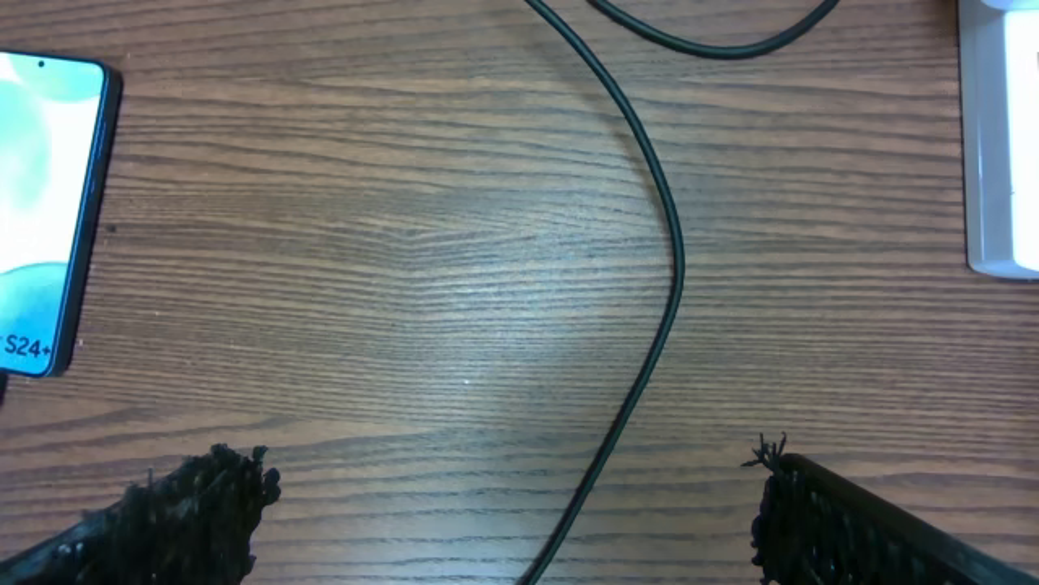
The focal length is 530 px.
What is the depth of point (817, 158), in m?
0.231
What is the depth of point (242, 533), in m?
0.090
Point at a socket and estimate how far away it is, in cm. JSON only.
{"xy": [1007, 147], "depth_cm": 20.2}
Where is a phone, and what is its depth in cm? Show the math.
Location: (41, 195)
Endpoints: (60, 57), (60, 374)
Span in the image = 374 − 57 = 317 px
Real span ≈ 15.7 cm
Distance = focal length × real span / span in the image = 530 × 15.7 / 317 = 26.2 cm
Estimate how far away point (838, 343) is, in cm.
22.5
